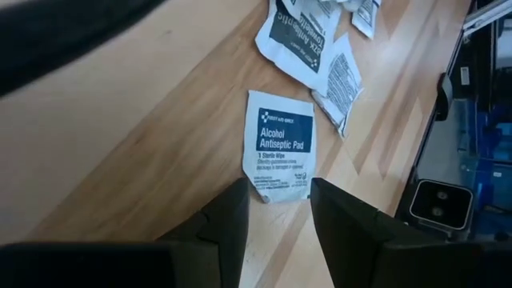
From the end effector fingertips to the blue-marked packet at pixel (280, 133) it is 26 millimetres.
